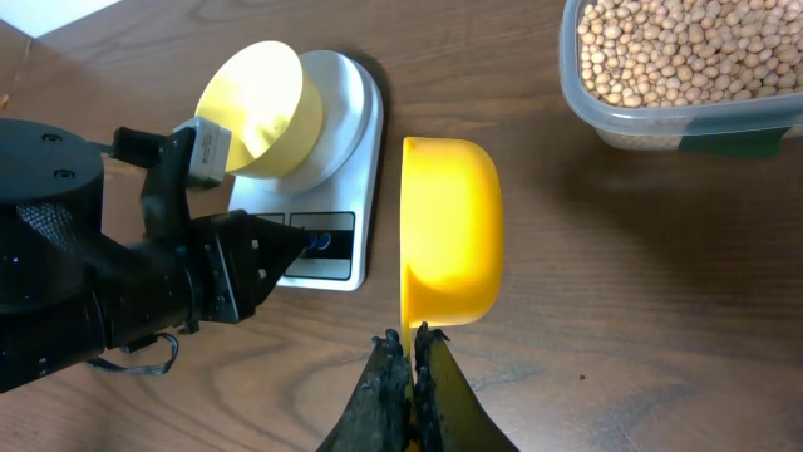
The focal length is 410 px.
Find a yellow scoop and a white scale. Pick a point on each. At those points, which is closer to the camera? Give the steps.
Yellow scoop: pixel (453, 215), depth ≈ 9.8 cm
White scale: pixel (319, 200), depth ≈ 34.7 cm
Compare the depths: 9.8 < 34.7
Closer: yellow scoop
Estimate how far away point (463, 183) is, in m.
0.101
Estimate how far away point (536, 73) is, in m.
0.320
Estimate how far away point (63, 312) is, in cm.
19.0
